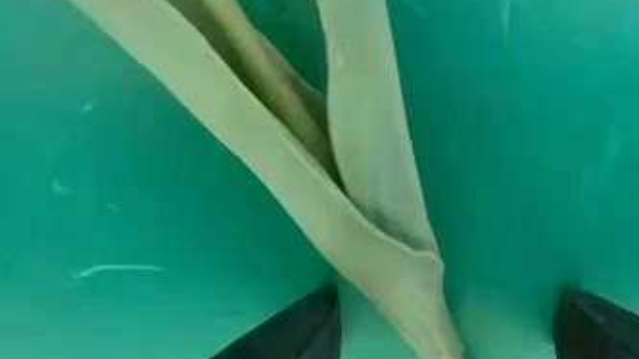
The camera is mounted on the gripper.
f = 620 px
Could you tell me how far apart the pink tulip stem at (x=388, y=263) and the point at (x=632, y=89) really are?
0.048 m
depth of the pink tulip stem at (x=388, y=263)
0.101 m
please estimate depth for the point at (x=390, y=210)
0.099 m
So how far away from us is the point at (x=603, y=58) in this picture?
0.094 m
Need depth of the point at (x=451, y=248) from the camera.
0.106 m
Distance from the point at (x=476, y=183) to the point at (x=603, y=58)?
0.028 m
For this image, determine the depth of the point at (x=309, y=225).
0.102 m
